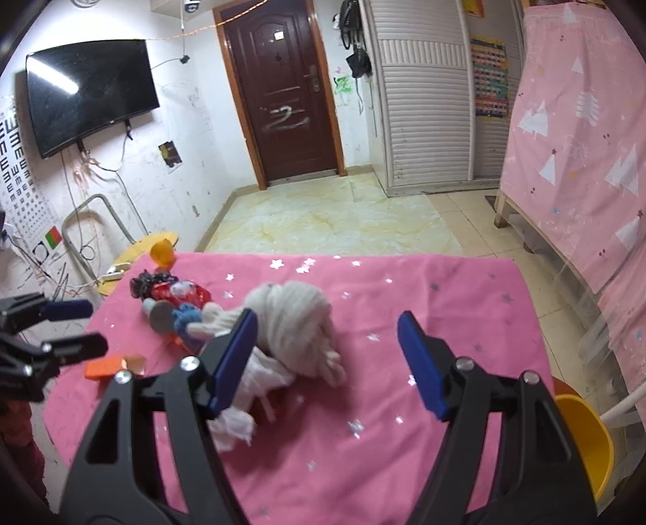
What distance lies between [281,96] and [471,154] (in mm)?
1749

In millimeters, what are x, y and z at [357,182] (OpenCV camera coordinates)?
(274, -670, 2230)

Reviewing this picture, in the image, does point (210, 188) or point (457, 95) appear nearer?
point (457, 95)

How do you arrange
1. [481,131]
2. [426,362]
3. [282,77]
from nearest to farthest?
[426,362] < [481,131] < [282,77]

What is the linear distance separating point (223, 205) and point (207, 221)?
379 mm

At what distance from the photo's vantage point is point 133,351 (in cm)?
20.9

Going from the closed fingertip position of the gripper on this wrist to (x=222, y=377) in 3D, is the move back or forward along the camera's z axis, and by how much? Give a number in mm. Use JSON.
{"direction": "back", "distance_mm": 59}

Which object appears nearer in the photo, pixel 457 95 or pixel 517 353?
pixel 517 353

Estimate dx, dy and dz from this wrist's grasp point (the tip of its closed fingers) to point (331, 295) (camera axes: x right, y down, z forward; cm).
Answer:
(0.3, 0.3, 11.1)

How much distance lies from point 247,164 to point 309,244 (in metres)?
1.318

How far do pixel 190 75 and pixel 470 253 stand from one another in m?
2.616

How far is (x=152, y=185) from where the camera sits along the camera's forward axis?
1224 millimetres

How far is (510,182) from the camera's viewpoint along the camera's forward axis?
113.8 centimetres

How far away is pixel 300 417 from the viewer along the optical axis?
0.151 metres

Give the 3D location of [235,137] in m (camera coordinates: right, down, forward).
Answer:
(-0.898, -1.150, 2.134)

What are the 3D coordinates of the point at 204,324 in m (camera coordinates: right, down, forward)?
(-0.096, 0.055, 0.172)

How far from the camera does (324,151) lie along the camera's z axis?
2.301m

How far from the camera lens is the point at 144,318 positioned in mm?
249

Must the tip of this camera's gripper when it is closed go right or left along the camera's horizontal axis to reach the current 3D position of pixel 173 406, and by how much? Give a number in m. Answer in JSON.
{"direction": "left", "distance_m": 0.045}

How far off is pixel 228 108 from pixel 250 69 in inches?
17.38

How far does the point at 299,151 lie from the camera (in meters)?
2.303

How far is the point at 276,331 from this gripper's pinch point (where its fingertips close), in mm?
44

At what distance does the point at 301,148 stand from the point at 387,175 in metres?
0.960

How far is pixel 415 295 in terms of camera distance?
219 millimetres

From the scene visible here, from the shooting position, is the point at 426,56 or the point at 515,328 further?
the point at 426,56

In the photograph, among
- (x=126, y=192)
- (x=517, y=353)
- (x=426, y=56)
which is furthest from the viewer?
(x=426, y=56)

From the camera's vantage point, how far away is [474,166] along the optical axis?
1.739 meters
